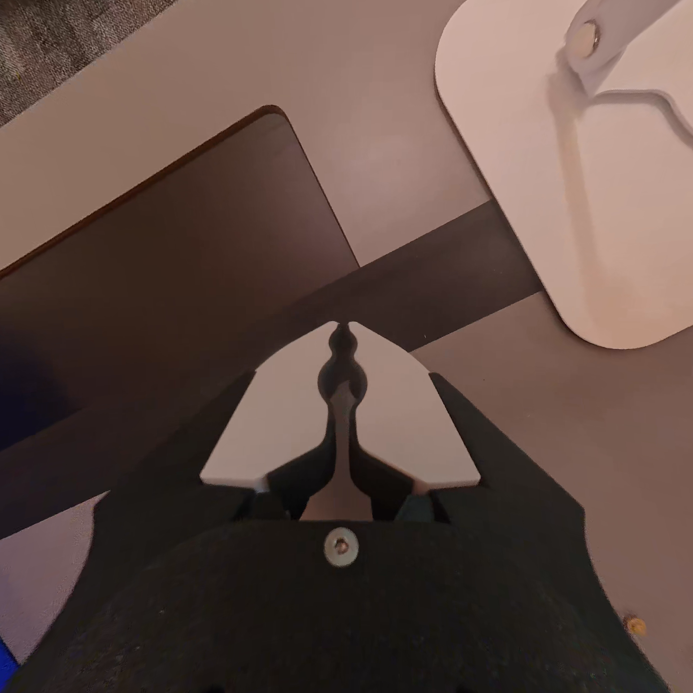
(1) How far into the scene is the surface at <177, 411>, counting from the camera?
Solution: Approximately 16.0 centimetres.
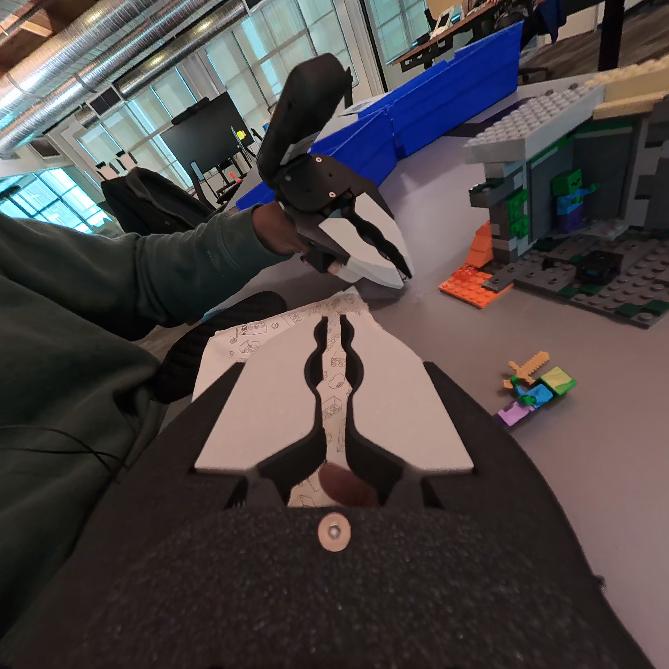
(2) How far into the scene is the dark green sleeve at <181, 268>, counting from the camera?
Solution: Approximately 36.8 centimetres.
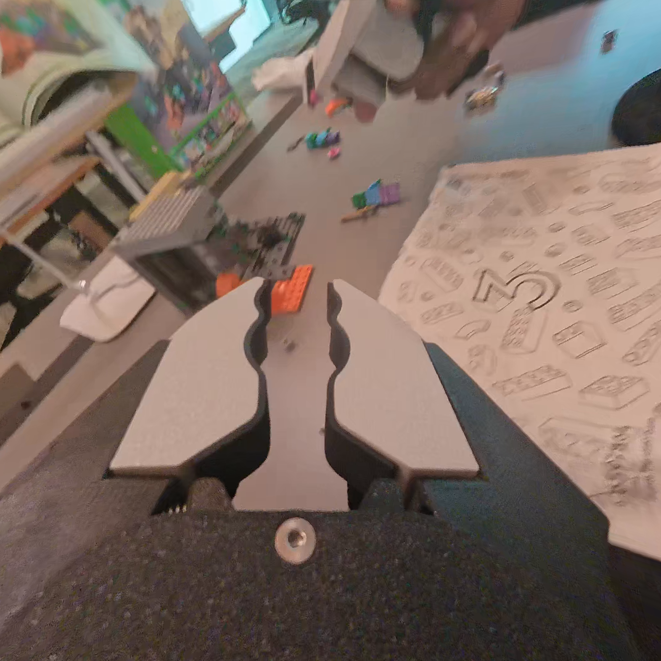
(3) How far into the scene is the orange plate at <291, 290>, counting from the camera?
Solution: Approximately 27.9 centimetres.
